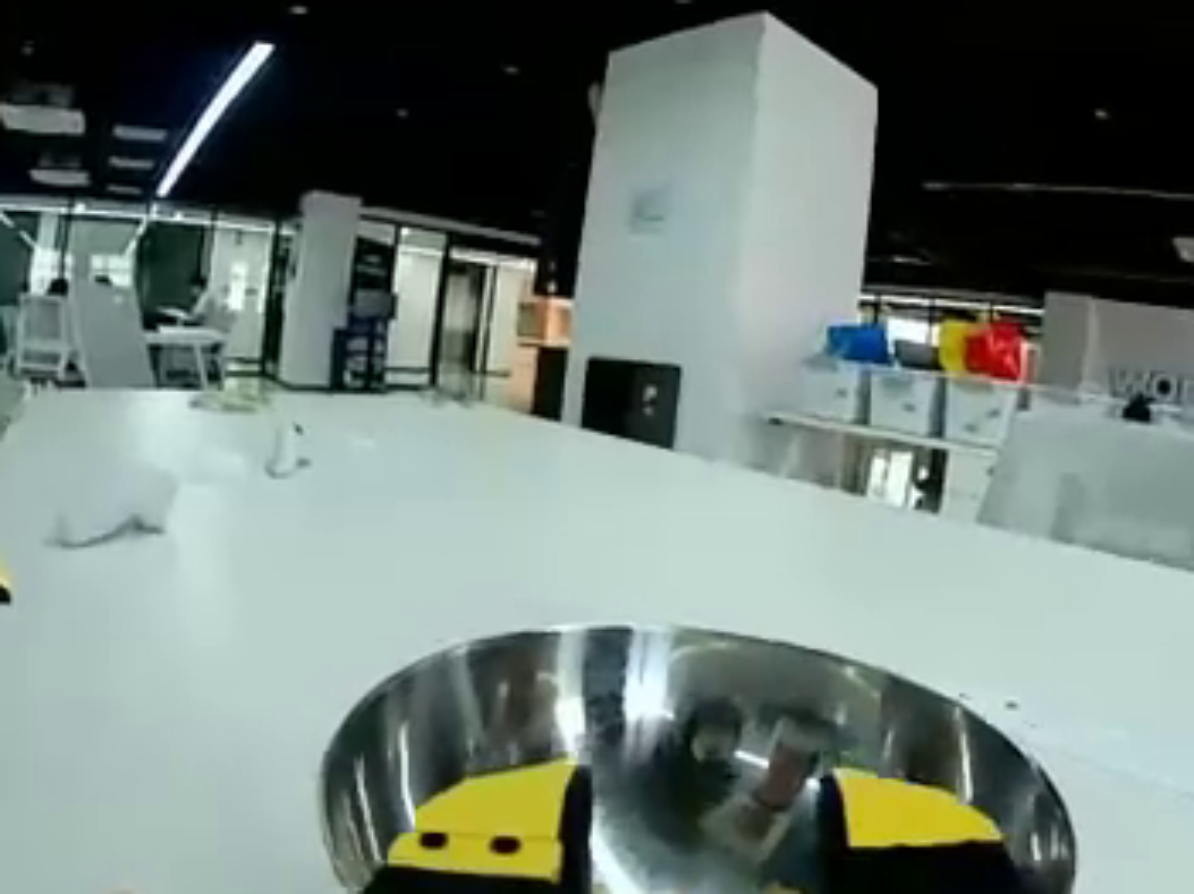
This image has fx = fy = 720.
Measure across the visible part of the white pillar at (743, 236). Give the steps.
Actual size: about 140.0 cm
Edge pixels: (583, 220), (860, 249)
Apparent size = sqrt((860 - 583)^2 + (249 - 220)^2) = 279 px
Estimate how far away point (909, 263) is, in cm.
629.6
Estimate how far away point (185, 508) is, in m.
0.59
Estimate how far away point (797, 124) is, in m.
3.08
